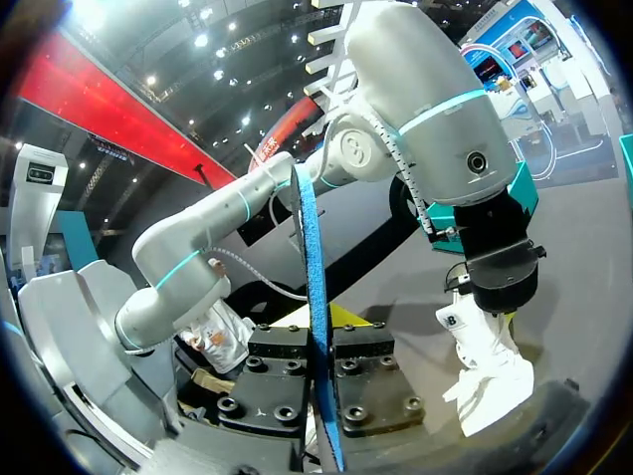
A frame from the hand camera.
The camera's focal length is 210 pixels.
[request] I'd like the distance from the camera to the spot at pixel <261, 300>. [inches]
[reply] About 105 inches
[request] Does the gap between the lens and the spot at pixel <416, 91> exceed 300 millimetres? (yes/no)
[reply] No
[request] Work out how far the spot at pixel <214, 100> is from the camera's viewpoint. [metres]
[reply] About 4.02 metres
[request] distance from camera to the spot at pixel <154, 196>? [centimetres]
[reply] About 486 centimetres
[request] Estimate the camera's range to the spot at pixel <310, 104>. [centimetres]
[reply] About 560 centimetres
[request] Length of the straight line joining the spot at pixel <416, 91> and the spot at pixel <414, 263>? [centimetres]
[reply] About 74 centimetres
